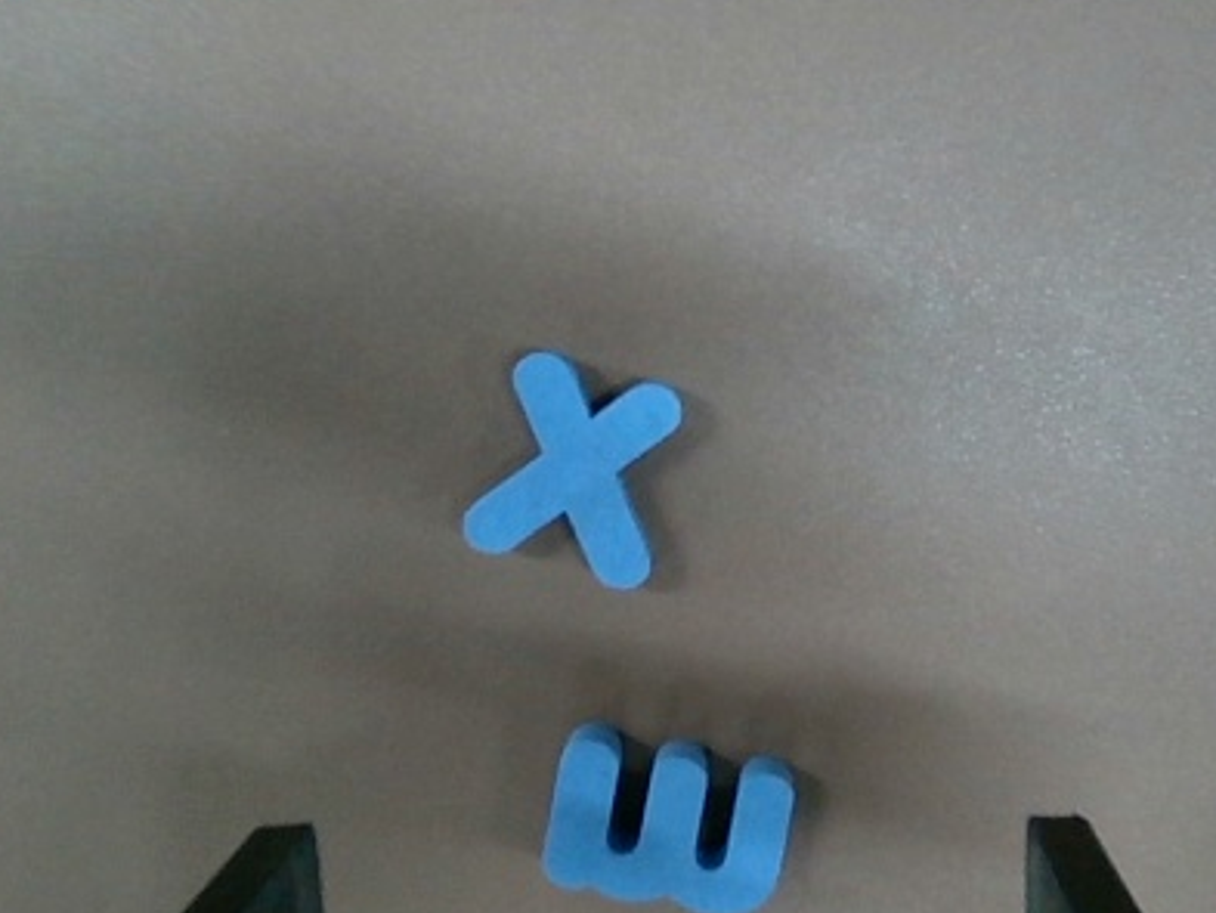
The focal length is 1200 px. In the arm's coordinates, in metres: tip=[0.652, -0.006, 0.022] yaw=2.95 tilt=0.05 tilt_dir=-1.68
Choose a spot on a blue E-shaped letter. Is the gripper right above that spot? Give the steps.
Blue E-shaped letter: at (676, 821)
Spot straight below the gripper: (685, 779)
Offset right in the image ≈ -0.002 m
Offset up in the image ≈ -0.006 m
Image right, in the arm's axes = (cos(yaw), sin(yaw)) = (cos(2.95), sin(2.95)) = (-0.982, 0.190)
Image up, in the arm's axes = (-sin(yaw), cos(yaw)) = (-0.190, -0.982)
Move = offset right × image right + offset up × image up = -0.002 × (-0.982, 0.190) + (-0.006) × (-0.190, -0.982) = (0.003, 0.006) m
New position = tip + move = (0.652, -0.006) + (0.003, 0.006) = (0.655, 0.000) m
Distance to move = √(0.003² + 0.006²) = 0.007 m
Lined up (within 0.02 m)? 0.007 < 0.02, so yes
